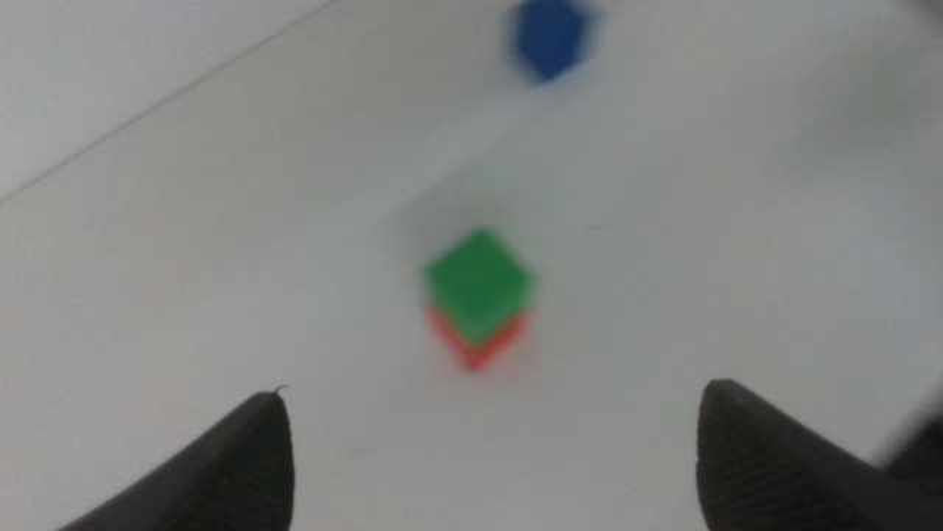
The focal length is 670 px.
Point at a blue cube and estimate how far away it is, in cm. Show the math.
Location: (538, 31)
Edges: (514, 40), (584, 40)
Size in pixels = 584 - 514 = 70 px
Actual size ≈ 6.1 cm
Distance from the camera = focal length * actual size / size in pixels = 670 * 6.1 / 70 = 58.4 cm
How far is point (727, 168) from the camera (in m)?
0.57
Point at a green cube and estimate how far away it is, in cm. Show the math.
Location: (479, 280)
Edges: (449, 250), (508, 320)
Size in pixels = sqrt((508 - 449)^2 + (320 - 250)^2) = 92 px
Actual size ≈ 5.7 cm
Distance from the camera = focal length * actual size / size in pixels = 670 * 5.7 / 92 = 41.5 cm
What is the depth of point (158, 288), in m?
0.53
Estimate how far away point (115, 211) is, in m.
0.57
